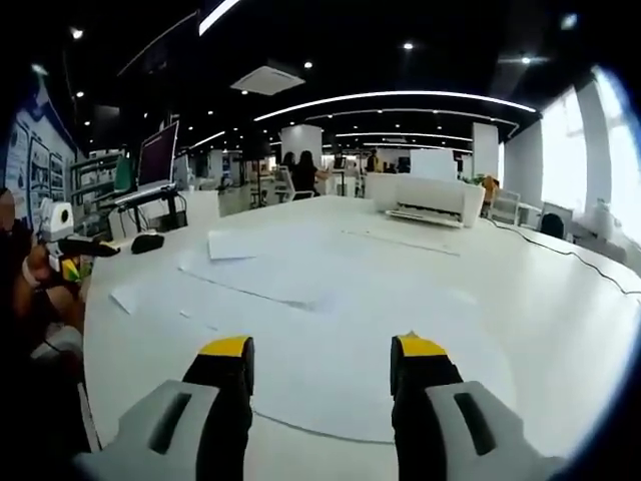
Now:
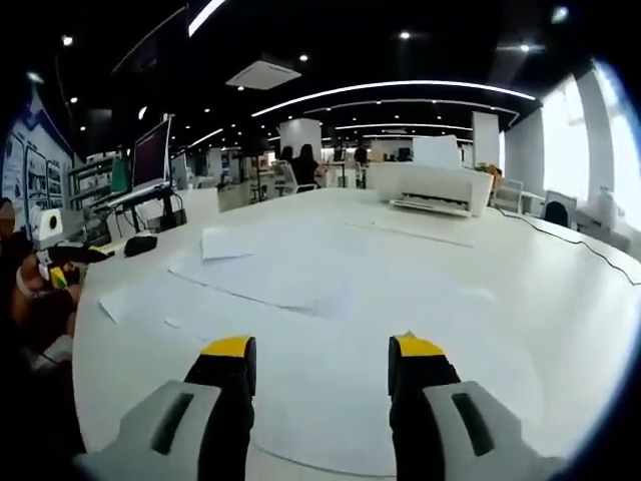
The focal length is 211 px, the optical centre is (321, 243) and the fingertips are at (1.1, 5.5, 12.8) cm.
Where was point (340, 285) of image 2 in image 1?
[336, 287]
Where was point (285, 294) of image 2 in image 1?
[288, 293]
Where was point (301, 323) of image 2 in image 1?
[301, 320]
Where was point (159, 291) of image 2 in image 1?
[169, 286]
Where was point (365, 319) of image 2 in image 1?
[358, 318]
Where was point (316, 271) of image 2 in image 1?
[315, 273]
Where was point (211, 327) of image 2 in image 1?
[221, 318]
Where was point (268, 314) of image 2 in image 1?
[274, 309]
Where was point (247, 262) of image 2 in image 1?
[251, 263]
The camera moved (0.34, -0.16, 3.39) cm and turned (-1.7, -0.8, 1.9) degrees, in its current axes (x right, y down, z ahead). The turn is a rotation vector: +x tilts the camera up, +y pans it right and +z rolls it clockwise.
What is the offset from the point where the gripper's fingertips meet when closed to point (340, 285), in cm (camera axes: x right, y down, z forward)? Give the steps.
In image 1: (336, 287)
Lens distortion: small
With the camera's turn undone = (336, 287) rotated by (1.7, 0.8, -1.9) degrees = (340, 280)
Parallax in y = 280 − 285 = -5 px, too small to triangulate
Estimated depth ≈ 25.0 cm
Right of the camera = (x − centre x) × depth ÷ focal length = (340 − 321) × 25.0 ÷ 211 = 2.3 cm
Down from the camera = (y − centre y) × depth ÷ focal length = (285 − 243) × 25.0 ÷ 211 = 5.0 cm
Offset = (right, down, depth) − fingertips = (2.3, 5.0, 25.0) − (1.1, 5.5, 12.8) = (1.2, -0.5, 12.2) cm
Between the fingers? no
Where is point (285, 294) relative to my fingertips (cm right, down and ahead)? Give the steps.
In image 1: (288, 293)
Lens distortion: small
With the camera's turn undone = (288, 293) rotated by (1.7, 0.8, -1.9) degrees = (293, 287)
Parallax in x = 293 − 285 = 8 px, too small to triangulate
Estimated depth ≈ 23.5 cm
Right of the camera ≈ -4.1 cm
Down from the camera ≈ 5.8 cm
Offset = (right, down, depth) − fingertips = (-4.1, 5.8, 23.5) − (1.1, 5.5, 12.8) = (-5.2, 0.3, 10.7) cm
Between the fingers? no
